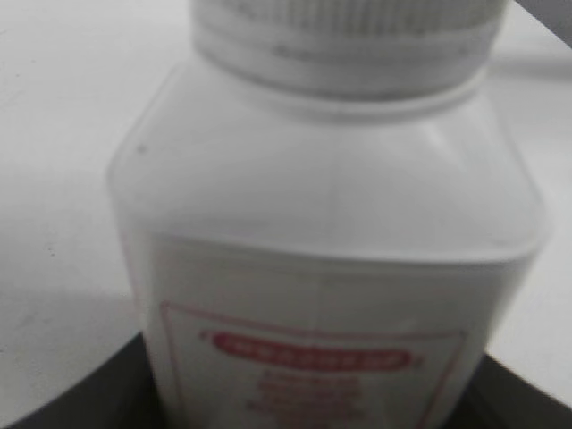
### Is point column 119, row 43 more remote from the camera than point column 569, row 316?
yes

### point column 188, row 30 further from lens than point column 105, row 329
yes

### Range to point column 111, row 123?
roughly 0.222 meters

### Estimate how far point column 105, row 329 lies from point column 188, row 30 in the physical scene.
roughly 0.243 meters

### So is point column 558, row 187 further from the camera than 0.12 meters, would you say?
yes

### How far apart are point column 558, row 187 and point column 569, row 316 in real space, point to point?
roughly 0.089 meters

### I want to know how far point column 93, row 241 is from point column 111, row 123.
roughly 0.082 meters

